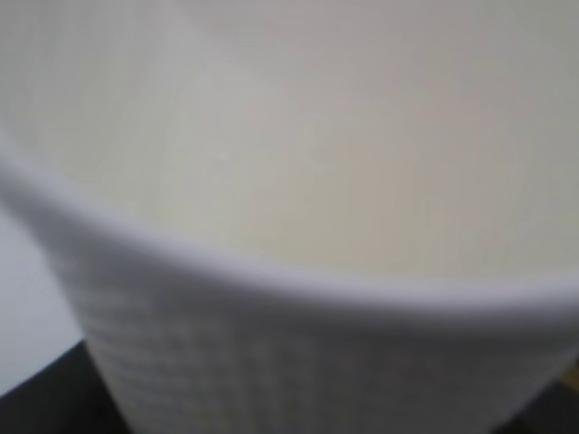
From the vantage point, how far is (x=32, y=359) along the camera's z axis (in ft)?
1.03

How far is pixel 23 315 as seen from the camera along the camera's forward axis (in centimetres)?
34.0

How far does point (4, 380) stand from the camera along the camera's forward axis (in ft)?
0.98

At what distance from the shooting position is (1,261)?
0.38 meters
